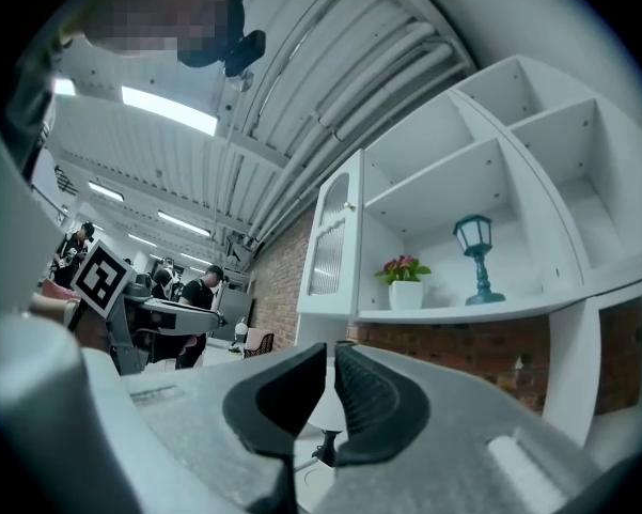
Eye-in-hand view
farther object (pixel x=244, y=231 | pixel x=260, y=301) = pixel x=244, y=231
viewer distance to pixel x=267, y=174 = 203 cm
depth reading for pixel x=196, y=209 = 272 cm
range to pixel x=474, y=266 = 35 cm
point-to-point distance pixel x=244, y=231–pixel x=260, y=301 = 167 cm
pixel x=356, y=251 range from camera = 41 cm
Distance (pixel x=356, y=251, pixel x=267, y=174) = 213 cm
